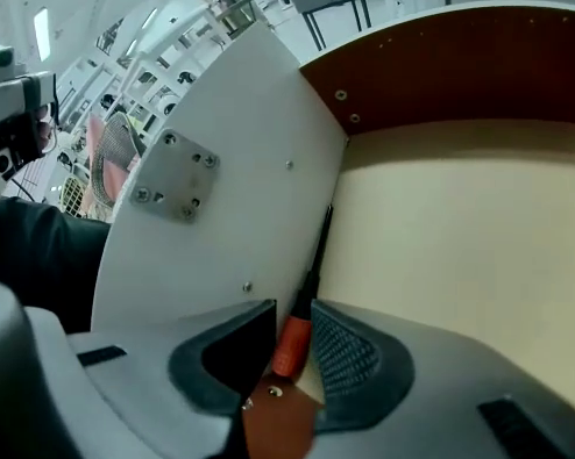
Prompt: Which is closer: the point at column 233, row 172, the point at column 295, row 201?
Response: Closer: the point at column 233, row 172

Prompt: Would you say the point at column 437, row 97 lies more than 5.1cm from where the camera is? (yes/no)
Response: yes

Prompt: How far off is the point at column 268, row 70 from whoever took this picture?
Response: 10.6cm.

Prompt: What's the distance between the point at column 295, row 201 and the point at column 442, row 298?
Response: 13.0cm

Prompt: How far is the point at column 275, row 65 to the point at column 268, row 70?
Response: Approximately 1.1cm.

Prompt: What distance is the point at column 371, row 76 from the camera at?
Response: The point at column 371, row 76 sits about 10.9cm away.

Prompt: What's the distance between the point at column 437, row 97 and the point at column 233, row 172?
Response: Somewhere around 18.1cm.

